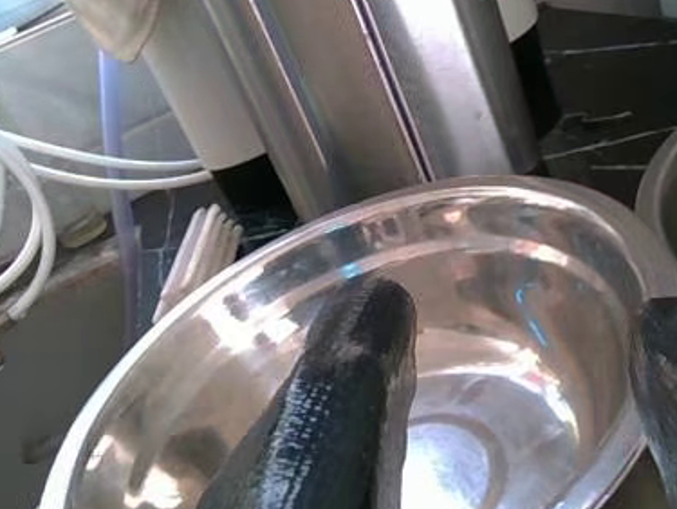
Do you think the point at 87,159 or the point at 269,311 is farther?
the point at 87,159

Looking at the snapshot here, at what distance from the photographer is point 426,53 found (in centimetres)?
27.2

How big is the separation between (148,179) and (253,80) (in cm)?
20.1

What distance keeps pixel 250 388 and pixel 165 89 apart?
232 mm

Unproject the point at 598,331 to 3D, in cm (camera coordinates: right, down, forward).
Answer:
(6.2, 1.8, 16.6)

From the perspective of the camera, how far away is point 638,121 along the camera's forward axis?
32.0 centimetres

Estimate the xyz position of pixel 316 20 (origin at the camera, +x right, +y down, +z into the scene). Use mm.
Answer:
(-7, -83, 262)

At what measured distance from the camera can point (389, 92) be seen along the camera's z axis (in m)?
0.275

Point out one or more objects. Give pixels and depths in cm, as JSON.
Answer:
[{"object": "tall brushed-steel cylinder", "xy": [367, 20], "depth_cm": 26.3}]

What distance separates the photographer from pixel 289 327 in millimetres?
211

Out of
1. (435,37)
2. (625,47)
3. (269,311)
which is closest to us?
(269,311)

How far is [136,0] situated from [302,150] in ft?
0.422

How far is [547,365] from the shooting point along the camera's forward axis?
18.1cm

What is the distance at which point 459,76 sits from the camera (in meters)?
0.280

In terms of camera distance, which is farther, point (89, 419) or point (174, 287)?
point (174, 287)

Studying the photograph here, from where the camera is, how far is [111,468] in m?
0.176

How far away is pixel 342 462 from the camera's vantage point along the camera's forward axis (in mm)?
61

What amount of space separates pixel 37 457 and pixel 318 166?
345 millimetres
